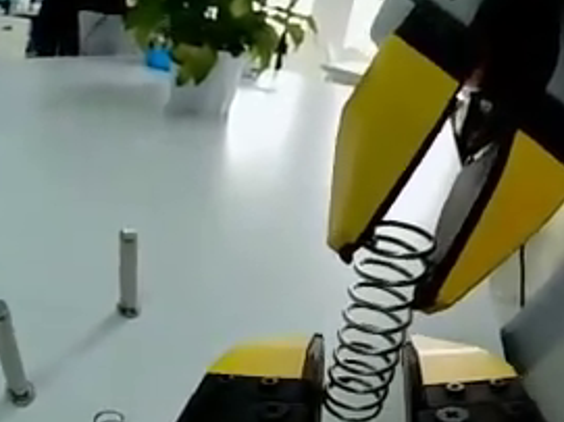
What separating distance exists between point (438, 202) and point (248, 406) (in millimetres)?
573

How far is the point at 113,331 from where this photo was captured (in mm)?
254

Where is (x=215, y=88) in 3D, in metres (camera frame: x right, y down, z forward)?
(-0.127, -0.225, 0.794)

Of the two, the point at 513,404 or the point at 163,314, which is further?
the point at 163,314

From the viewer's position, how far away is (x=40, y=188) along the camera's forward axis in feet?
1.326

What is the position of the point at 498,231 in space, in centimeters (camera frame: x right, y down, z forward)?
(4.4, 0.5, 8.2)

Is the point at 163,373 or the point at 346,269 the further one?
the point at 346,269

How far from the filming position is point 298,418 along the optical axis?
7.8 cm

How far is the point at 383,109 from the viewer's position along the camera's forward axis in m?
0.085

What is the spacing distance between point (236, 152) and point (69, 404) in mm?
498

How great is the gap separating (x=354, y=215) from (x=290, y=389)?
1.56 inches

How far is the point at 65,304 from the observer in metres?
0.263

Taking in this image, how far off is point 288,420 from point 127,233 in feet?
0.633

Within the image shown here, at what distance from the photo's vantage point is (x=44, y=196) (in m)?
0.389

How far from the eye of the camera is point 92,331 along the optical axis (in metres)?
0.248

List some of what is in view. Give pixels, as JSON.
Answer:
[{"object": "spring", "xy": [373, 323]}]

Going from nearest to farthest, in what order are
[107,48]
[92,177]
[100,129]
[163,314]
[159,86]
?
1. [163,314]
2. [92,177]
3. [100,129]
4. [159,86]
5. [107,48]

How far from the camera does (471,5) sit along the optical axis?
0.105 meters
